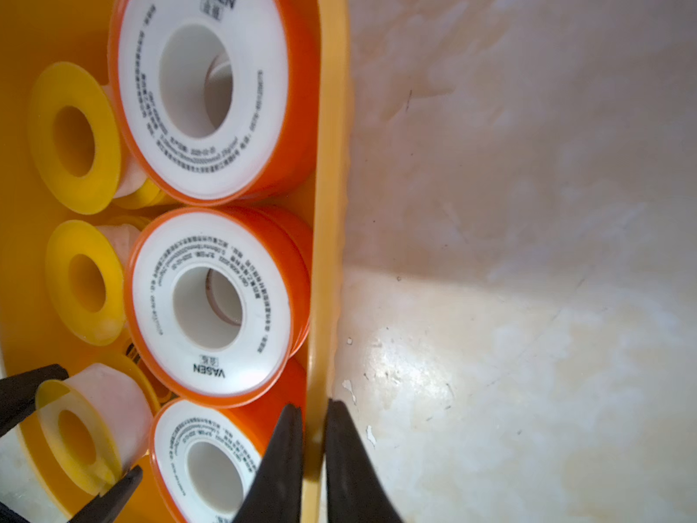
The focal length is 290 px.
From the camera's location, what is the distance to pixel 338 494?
0.209ft

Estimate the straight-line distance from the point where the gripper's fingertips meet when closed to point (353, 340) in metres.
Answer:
0.06

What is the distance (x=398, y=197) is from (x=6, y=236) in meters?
0.19

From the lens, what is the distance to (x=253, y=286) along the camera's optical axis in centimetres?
10.2

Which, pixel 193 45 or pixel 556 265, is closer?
pixel 193 45

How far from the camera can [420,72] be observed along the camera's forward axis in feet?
0.40

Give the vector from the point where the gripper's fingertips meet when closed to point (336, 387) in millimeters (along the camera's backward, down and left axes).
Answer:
(-64, 14, -4)

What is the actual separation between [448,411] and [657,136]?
12.5cm

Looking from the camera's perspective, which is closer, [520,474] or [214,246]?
[214,246]

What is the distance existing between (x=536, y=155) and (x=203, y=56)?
0.13 metres

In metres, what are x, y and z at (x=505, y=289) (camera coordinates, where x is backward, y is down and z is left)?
(-0.131, 0.010, -0.064)

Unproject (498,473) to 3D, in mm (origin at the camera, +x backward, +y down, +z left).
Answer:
(-149, 92, -69)

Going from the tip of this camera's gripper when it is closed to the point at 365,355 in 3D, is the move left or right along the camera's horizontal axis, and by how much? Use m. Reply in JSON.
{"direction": "right", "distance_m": 0.018}

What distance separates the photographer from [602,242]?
0.394 ft

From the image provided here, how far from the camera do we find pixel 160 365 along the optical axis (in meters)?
0.12

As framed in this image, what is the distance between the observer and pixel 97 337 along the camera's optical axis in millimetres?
139

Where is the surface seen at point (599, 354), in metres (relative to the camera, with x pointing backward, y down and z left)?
(-0.128, 0.034, -0.097)

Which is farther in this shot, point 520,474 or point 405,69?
point 520,474

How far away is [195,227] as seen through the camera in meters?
0.10

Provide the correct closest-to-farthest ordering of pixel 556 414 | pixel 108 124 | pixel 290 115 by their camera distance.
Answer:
pixel 290 115 < pixel 108 124 < pixel 556 414

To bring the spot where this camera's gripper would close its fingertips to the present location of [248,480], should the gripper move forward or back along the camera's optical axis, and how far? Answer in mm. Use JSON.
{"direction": "forward", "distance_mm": 22}

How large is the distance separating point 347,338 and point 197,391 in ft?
0.24

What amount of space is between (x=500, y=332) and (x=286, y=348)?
0.301 ft

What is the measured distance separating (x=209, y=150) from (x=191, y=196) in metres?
0.02

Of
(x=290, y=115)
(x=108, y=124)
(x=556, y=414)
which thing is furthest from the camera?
(x=556, y=414)

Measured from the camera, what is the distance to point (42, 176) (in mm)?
126

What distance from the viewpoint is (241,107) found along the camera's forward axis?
9.0 centimetres
